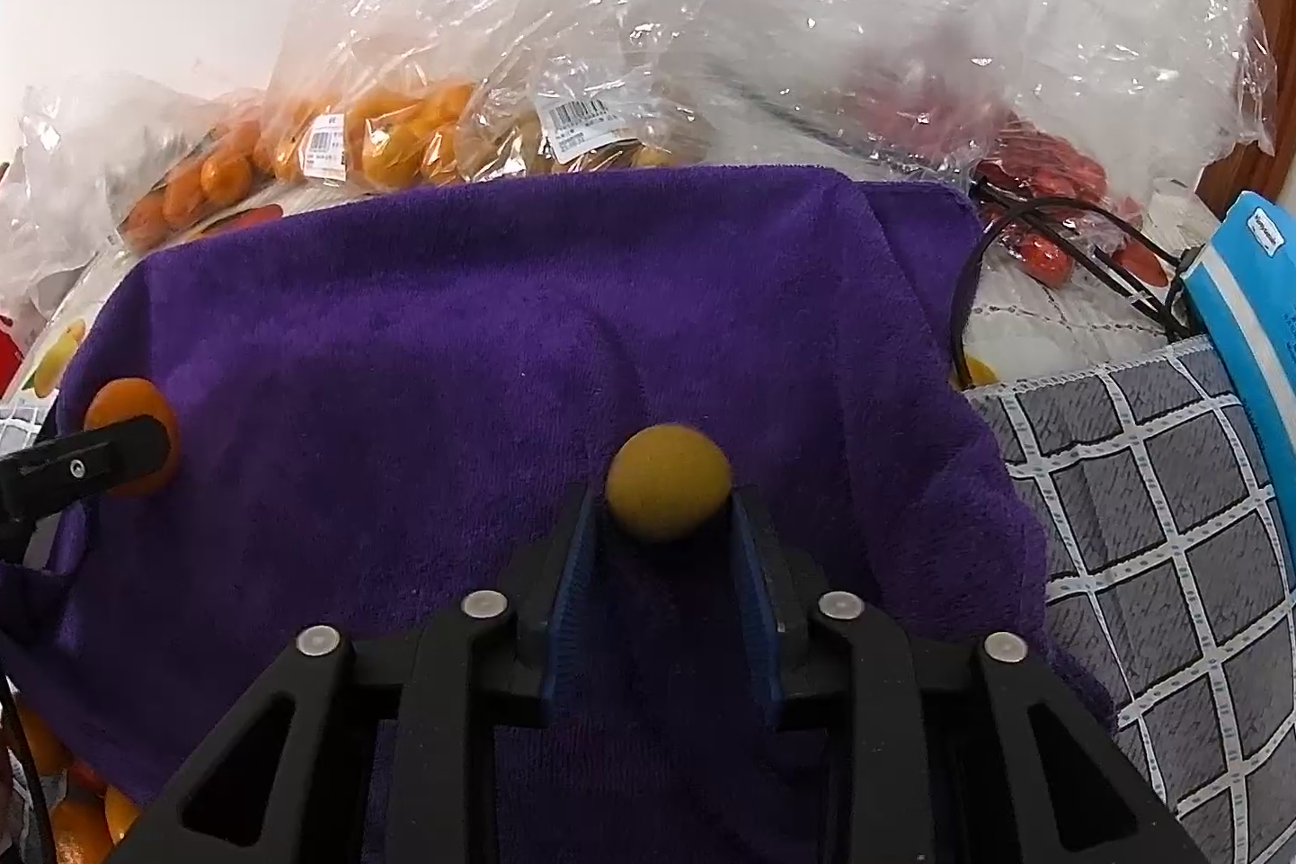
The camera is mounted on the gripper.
grip width for the smaller dull-yellow round fruit located at (x=669, y=479): 3 cm.
the smaller dull-yellow round fruit located at (x=669, y=479) distance to camera: 11 cm.
